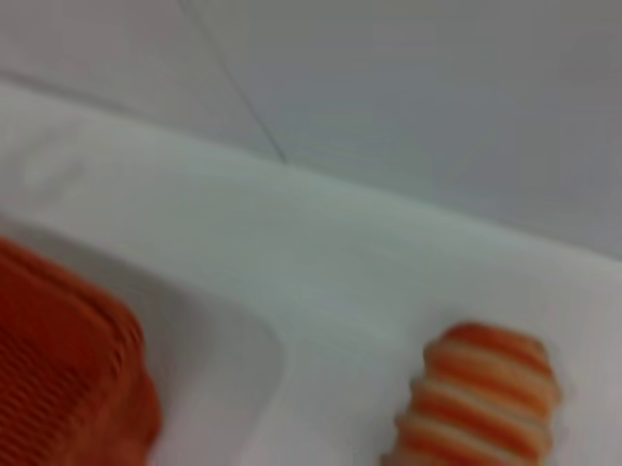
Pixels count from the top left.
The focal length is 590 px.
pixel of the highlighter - not visible
